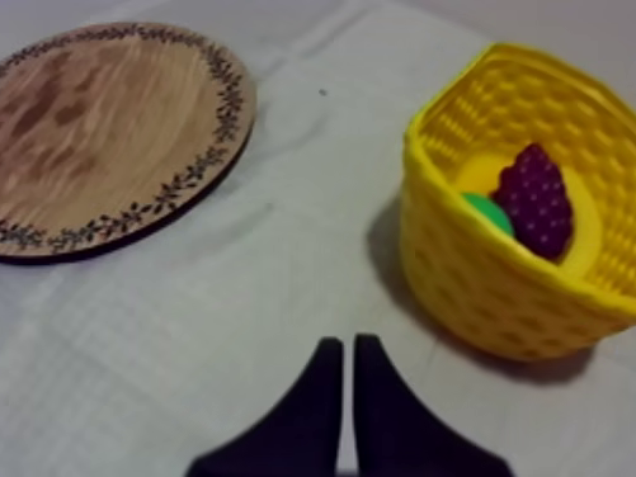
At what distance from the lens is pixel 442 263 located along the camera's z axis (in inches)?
10.05

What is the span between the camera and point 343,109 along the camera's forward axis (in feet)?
1.36

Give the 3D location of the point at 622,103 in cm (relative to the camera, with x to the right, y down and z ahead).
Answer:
(23.1, -10.6, 31.6)

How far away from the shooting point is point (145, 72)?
0.42 metres

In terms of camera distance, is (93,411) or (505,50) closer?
(93,411)

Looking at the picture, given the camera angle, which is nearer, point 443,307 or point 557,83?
point 443,307

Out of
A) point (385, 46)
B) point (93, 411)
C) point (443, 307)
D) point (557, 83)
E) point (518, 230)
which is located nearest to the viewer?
point (93, 411)

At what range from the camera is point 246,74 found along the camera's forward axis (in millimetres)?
412

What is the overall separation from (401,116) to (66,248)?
0.29m

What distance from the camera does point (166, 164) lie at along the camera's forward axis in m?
0.34

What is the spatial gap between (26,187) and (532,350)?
363mm

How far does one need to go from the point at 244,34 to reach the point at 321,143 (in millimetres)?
179

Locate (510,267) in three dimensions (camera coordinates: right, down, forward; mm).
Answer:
(90, 13, 218)

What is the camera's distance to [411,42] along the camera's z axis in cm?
50.9

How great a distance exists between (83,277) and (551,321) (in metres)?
0.27

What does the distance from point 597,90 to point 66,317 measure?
40.3 centimetres

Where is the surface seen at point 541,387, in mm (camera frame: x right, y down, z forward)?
(140, 95, 279)

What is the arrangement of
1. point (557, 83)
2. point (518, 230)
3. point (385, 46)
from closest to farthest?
point (518, 230), point (557, 83), point (385, 46)

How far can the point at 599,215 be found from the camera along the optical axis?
1.174 ft

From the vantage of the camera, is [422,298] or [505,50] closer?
[422,298]

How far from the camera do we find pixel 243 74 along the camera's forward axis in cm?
41.2

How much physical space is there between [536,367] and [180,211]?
0.843ft

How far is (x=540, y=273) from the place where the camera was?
210 mm
